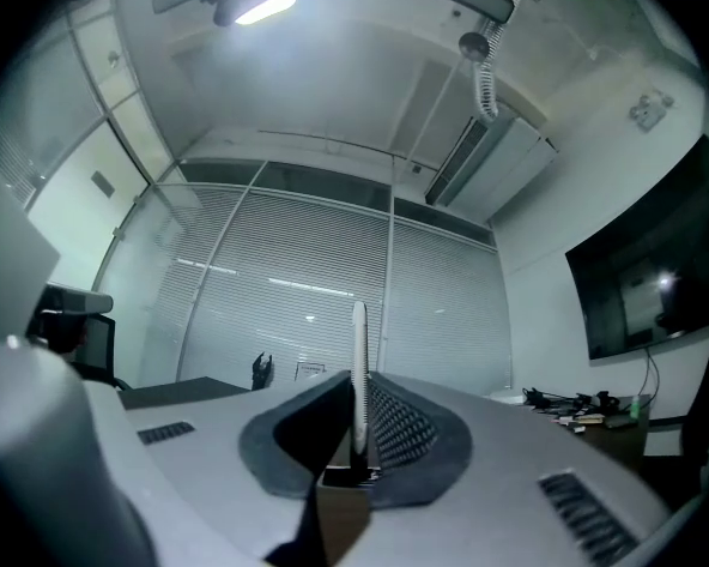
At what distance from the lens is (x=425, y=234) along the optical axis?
1.524 meters

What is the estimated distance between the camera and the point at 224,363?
2.959 ft

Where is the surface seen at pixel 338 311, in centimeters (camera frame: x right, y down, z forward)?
(-10.5, 17.8, 115.7)

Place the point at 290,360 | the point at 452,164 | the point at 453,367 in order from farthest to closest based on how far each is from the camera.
1. the point at 452,164
2. the point at 453,367
3. the point at 290,360

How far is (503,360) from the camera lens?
4.038ft

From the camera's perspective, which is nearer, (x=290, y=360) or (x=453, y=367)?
(x=290, y=360)

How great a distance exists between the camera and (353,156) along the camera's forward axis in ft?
5.743

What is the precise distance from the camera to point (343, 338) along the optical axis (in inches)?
43.48

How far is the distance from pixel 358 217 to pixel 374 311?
78.0 cm

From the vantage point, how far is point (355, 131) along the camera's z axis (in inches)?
67.91

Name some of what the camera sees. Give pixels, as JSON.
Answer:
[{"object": "strip", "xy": [358, 367]}]

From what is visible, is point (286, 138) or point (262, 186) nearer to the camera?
point (262, 186)

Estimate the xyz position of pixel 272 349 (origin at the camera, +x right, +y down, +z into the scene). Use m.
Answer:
(-0.491, 0.394, 0.996)

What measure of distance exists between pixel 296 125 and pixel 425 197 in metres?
1.751

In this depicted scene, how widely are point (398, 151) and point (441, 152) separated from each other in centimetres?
52.5

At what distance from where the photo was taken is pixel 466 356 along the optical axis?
119.3 cm

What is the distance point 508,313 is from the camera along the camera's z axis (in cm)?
140.1

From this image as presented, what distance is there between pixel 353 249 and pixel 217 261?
0.996 metres
